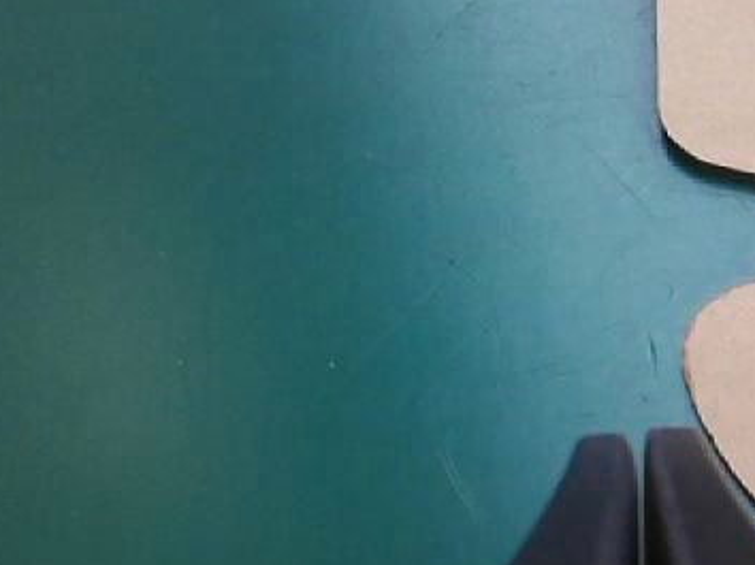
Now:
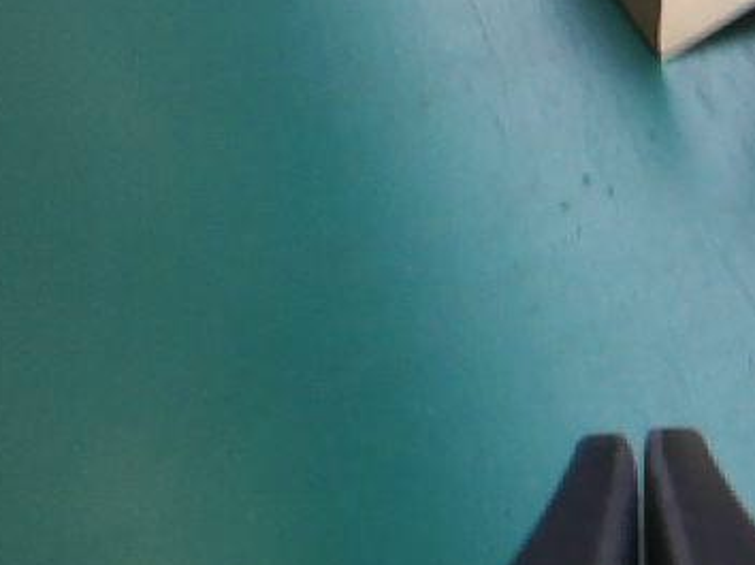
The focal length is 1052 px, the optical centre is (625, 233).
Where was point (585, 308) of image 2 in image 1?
[544, 55]
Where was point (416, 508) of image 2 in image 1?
[350, 255]
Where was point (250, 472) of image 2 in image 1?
[166, 209]
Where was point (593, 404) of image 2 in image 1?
[548, 156]
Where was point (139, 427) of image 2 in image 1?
[41, 157]
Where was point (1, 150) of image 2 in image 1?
out of view
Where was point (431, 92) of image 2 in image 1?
out of view
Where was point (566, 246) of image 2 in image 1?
out of view
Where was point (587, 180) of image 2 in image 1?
out of view
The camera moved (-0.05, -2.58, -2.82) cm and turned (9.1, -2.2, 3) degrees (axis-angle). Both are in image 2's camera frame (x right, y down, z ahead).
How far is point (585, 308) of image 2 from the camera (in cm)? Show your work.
Match in image 1: (544, 55)
Lens distortion: small
Without the rotation = (544, 55) rotated by (-9.1, 2.2, -3) degrees = (581, 227)
Shift in y = 227 - 308 = -81 px
Pixels from centre = 227 - 233 = -6 px
Depth = (focal length * move down - pixels from centre * move ahead) / shift = (1052 * (-2.58) - (-6) * (-2.82)) / (-81) = (-2714.16 - 16.92) / (-81) = -2731.08 / (-81) = 33.7 cm
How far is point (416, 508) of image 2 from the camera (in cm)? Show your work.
Match in image 1: (350, 255)
Lens distortion: small
Without the rotation = (350, 255) rotated by (-9.1, 2.2, -3) degrees = (394, 437)
Shift in y = 437 - 508 = -71 px
Pixels from centre = 437 - 233 = 204 px
Depth = (focal length * move down - pixels from centre * move ahead) / shift = (1052 * (-2.58) - 204 * (-2.82)) / (-71) = (-2714.16 - (-575.28)) / (-71) = -2138.88 / (-71) = 30.1 cm
